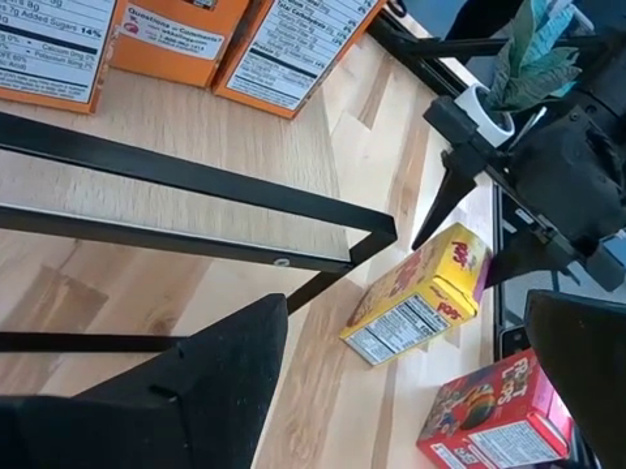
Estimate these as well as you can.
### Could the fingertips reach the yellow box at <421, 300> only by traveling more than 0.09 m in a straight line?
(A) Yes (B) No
(A) Yes

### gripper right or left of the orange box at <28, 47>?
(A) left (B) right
(B) right

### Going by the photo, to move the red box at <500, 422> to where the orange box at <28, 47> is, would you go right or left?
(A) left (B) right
(A) left

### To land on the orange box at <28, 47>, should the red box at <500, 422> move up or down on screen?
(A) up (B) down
(A) up

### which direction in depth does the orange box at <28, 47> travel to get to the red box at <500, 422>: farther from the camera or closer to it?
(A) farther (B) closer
(A) farther

